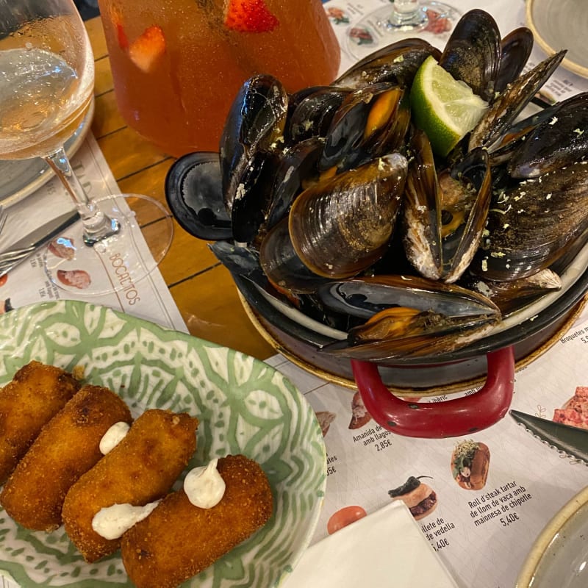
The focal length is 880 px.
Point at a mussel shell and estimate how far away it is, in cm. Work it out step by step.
Location: (402, 295)
Opposite edges: (317, 292), (496, 306)
Span in pixels = sqrt((496 - 317)^2 + (306 - 292)^2) = 180 px
Real span ≈ 6.9 cm
Depth = focal length * real span / span in pixels = 880 * 6.9 / 180 = 33.7 cm
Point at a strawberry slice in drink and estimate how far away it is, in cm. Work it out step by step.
Location: (148, 48)
Opposite edges: (137, 66), (159, 27)
Span in pixels = sqrt((159 - 137)^2 + (66 - 27)^2) = 45 px
Real span ≈ 2.3 cm
Depth = focal length * real span / span in pixels = 880 * 2.3 / 45 = 45.0 cm
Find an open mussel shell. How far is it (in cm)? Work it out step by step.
Location: (406, 316)
Opposite edges: (321, 300), (499, 317)
Span in pixels = sqrt((499 - 321)^2 + (317 - 300)^2) = 179 px
Real span ≈ 6.9 cm
Depth = focal length * real span / span in pixels = 880 * 6.9 / 179 = 33.9 cm
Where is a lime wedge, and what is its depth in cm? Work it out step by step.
Location: (443, 106)
Opposite edges: (425, 59), (458, 142)
Span in pixels = sqrt((458 - 425)^2 + (142 - 59)^2) = 89 px
Real span ≈ 3.8 cm
Depth = focal length * real span / span in pixels = 880 * 3.8 / 89 = 37.6 cm
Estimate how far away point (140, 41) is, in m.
0.447
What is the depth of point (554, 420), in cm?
38.7
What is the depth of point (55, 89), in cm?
43.4
